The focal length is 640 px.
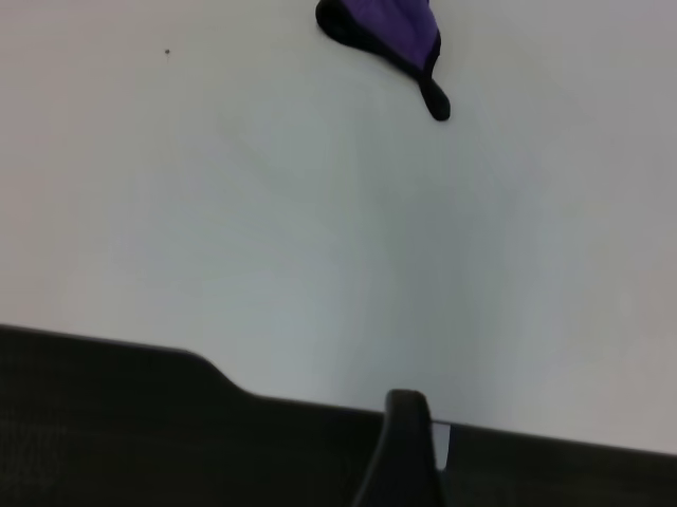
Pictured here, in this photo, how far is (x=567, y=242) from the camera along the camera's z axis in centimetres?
51.7

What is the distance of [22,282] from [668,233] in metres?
0.506

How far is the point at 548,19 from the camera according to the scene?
0.587 m

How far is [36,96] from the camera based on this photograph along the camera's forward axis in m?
0.540

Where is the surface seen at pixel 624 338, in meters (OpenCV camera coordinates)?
(0.221, 0.061, 0.493)

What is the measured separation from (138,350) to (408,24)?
0.353 meters

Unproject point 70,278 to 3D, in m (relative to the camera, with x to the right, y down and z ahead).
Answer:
(-0.198, 0.015, 0.490)

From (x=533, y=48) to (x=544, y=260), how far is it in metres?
0.201

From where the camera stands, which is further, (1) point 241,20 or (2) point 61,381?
(1) point 241,20

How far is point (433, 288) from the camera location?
1.638 feet

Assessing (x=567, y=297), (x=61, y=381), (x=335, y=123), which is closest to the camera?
(x=61, y=381)

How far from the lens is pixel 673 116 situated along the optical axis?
560 mm

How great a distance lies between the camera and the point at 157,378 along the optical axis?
46.5 centimetres

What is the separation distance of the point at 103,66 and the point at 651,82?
1.557ft

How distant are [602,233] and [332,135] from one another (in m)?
0.233

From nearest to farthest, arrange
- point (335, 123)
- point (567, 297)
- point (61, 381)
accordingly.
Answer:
point (61, 381), point (567, 297), point (335, 123)

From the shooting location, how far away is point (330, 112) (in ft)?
1.796

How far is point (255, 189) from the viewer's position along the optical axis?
0.521 metres

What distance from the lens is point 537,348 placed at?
0.487 m

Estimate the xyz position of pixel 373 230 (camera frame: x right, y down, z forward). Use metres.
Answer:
(0.033, -0.023, 0.513)

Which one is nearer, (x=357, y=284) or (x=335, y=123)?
(x=357, y=284)

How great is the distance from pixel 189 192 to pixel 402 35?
229mm

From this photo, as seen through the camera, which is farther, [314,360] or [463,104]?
[463,104]
